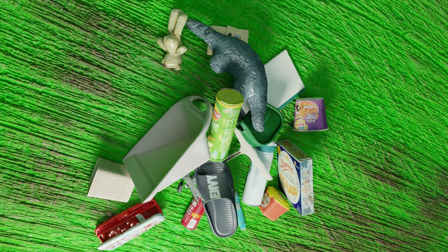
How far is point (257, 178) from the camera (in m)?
0.994
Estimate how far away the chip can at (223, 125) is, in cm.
86.8
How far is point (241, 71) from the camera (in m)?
0.824
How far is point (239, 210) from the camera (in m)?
1.079
